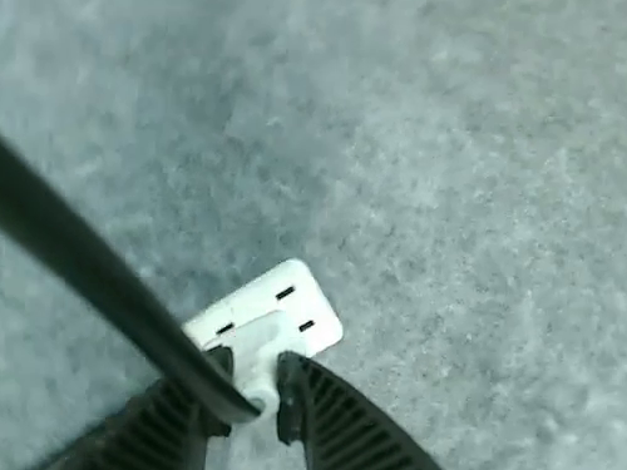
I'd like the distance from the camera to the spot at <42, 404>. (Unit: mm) 185 mm
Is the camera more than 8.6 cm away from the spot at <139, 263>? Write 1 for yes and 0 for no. 1
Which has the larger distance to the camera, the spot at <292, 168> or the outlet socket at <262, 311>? the spot at <292, 168>
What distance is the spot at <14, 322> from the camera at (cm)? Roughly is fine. 19 cm
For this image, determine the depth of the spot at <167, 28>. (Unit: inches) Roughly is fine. 8 in
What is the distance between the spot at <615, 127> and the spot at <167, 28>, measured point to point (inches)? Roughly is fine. 7 in
